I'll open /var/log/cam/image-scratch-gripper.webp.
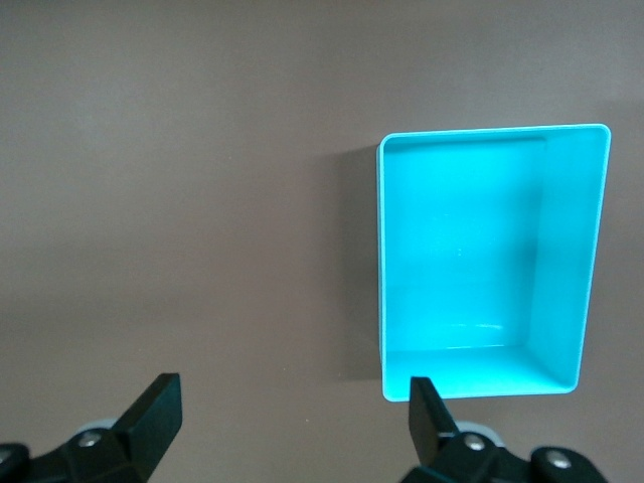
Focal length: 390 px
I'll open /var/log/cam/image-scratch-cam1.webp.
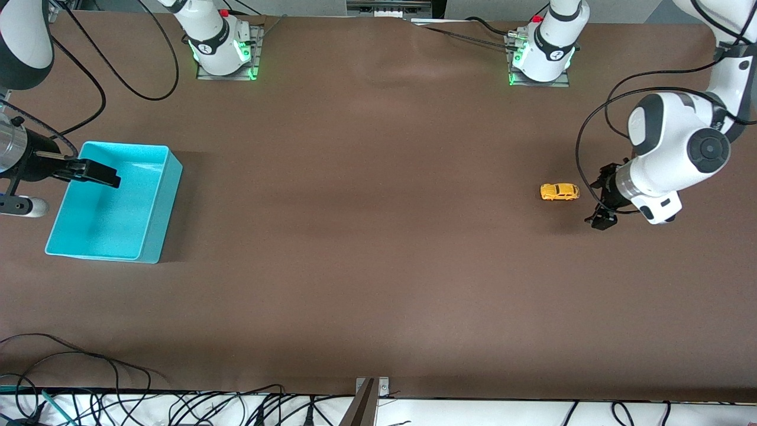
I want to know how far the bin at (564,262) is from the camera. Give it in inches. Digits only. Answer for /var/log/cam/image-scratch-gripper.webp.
18.8

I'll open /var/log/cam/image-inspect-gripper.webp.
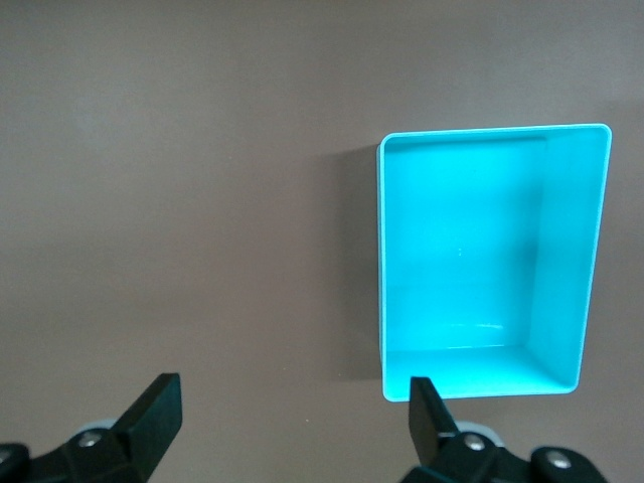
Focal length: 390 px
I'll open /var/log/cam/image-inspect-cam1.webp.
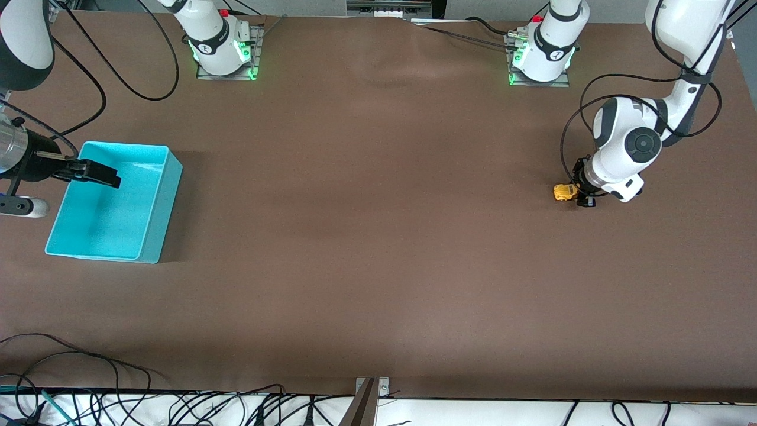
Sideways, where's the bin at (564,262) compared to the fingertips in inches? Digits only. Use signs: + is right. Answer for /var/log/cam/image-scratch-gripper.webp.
12.2

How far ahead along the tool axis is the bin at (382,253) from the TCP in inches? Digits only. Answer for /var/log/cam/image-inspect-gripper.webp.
10.8

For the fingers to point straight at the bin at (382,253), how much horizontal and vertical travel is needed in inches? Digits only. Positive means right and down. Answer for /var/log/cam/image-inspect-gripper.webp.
[3.1, -0.7]

